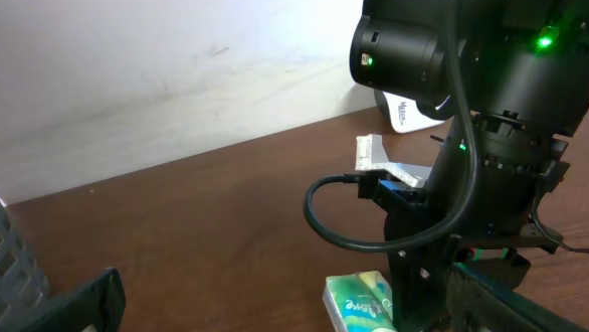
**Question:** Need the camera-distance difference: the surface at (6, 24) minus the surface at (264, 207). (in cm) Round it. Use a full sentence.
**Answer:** The range offset of the surface at (6, 24) beyond the surface at (264, 207) is 7 cm.

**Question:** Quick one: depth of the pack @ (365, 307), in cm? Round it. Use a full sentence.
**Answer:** The distance between the camera and the pack @ (365, 307) comes out to 24 cm.

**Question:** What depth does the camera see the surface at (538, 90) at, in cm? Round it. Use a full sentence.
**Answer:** The depth of the surface at (538, 90) is 15 cm.

